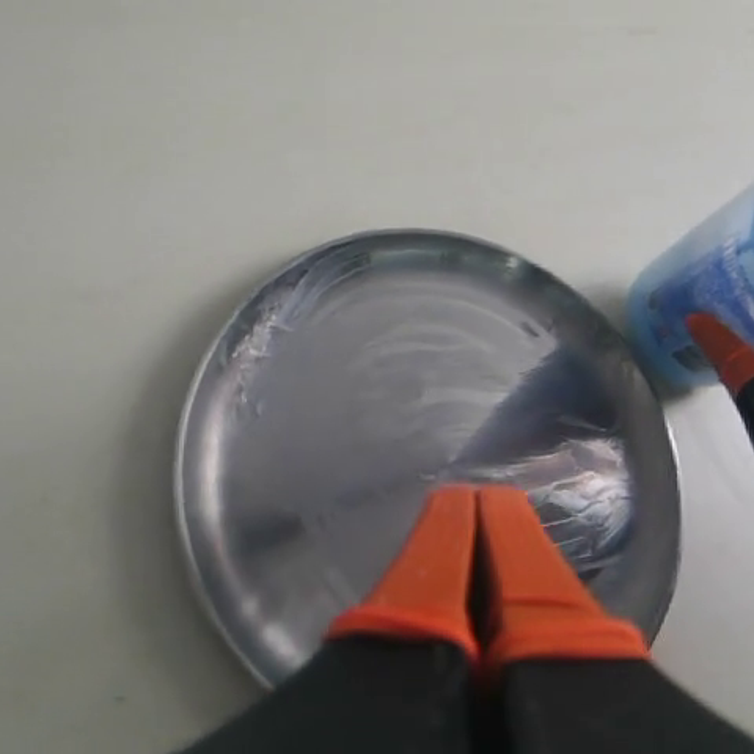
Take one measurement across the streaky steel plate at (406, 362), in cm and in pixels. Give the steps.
Actual size: about 25.7 cm
Edge pixels: (174, 478), (662, 415)
Size in pixels = sqrt((662 - 174)^2 + (478 - 415)^2) = 492 px
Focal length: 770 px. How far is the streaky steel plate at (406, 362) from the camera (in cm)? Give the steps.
Depth = focal length * actual size / size in pixels = 770 * 25.7 / 492 = 40.2 cm
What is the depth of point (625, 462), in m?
0.430
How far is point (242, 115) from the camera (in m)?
0.436
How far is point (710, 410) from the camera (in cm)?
46.9
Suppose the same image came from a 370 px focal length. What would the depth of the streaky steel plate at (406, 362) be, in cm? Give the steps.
Depth = focal length * actual size / size in pixels = 370 * 25.7 / 492 = 19.3 cm
